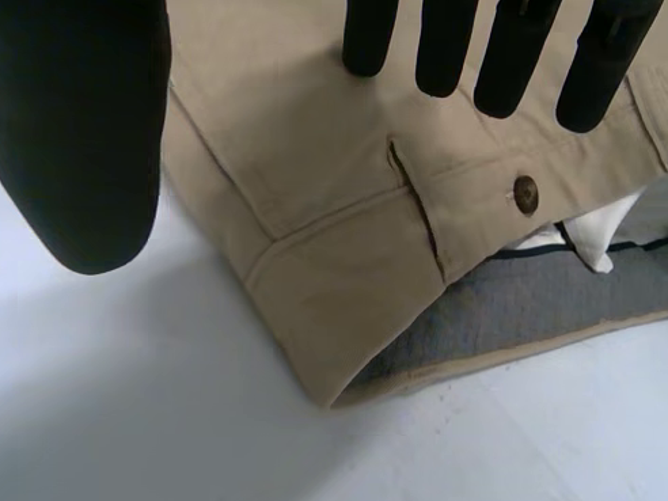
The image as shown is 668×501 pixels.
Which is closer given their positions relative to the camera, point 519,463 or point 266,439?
point 266,439

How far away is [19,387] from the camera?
0.128 m

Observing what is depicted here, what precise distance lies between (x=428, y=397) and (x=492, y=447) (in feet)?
0.085

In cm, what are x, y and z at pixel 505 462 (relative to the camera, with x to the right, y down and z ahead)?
(5.5, 6.8, 17.0)

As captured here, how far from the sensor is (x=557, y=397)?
0.199m

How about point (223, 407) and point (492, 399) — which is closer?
point (223, 407)

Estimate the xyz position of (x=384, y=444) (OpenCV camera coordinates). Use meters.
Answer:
(0.015, 0.056, 0.155)

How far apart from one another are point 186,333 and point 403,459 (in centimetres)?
7.2

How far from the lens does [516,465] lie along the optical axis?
6.72 inches

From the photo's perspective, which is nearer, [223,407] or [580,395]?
[223,407]

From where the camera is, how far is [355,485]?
5.65 inches

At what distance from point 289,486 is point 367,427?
0.099 ft

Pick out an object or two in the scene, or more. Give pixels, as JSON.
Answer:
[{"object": "button", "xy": [524, 194]}]

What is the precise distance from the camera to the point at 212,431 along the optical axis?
0.450 ft

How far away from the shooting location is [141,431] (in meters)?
0.130

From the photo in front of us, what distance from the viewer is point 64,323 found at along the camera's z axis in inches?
5.47

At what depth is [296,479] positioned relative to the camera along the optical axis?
0.453ft

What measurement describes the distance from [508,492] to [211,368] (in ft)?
0.320
